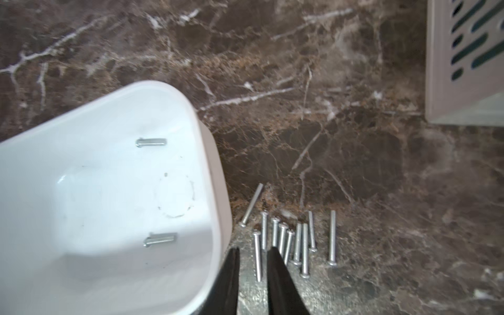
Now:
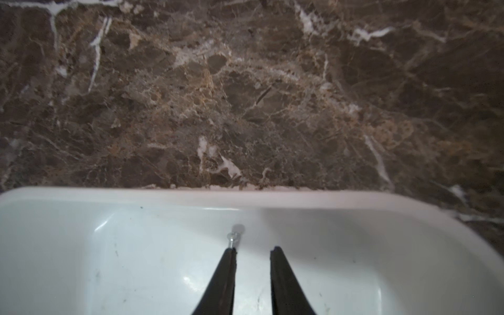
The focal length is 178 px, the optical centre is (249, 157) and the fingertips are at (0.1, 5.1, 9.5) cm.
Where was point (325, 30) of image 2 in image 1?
[165, 23]
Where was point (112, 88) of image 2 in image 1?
[54, 103]
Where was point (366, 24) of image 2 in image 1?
[184, 11]
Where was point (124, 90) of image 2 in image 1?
[61, 102]
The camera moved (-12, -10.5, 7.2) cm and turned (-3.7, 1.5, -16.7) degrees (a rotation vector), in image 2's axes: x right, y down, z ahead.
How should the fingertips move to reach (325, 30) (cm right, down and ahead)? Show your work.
Match in image 1: (165, 23)
Lens distortion: small
With the camera's turn undone = (165, 23) rotated by (3.7, -1.5, 16.7) degrees = (201, -18)
Parallax in x = 201 − 325 = -124 px
Pixels from centre = 201 − 249 = -48 px
Depth = (focal length × move right − pixels from centre × move ahead) ÷ parallax = (178 × (-12) − (-48) × 7.2) ÷ (-124) = (-2136 − (-345.6)) ÷ (-124) = -1790.4 ÷ (-124) = 14.4 cm
Right of the camera ≈ 6.1 cm
Down from the camera ≈ -9.7 cm
From the fingertips = (right, down, depth) − fingertips = (6.1, -9.7, 14.4) − (0.1, 5.1, 9.5) = (6.0, -14.8, 4.9) cm
Is that point where the fingertips would close? no
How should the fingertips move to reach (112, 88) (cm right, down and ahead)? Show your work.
Match in image 1: (54, 103)
Lens distortion: small
With the camera's turn undone = (54, 103) rotated by (3.7, -1.5, 16.7) degrees = (64, 30)
Parallax in y = 30 − 88 = -58 px
Pixels from centre = 30 − 157 = -127 px
Depth = (focal length × move down − pixels from centre × move ahead) ÷ parallax = (178 × (-10.5) − (-127) × 7.2) ÷ (-58) = (-1869 − (-914.4)) ÷ (-58) = -954.6 ÷ (-58) = 16.5 cm
Right of the camera ≈ -12.8 cm
Down from the camera ≈ -6.1 cm
From the fingertips = (right, down, depth) − fingertips = (-12.8, -6.1, 16.5) − (0.1, 5.1, 9.5) = (-12.9, -11.2, 7.0) cm
Is that point where the fingertips would close? no
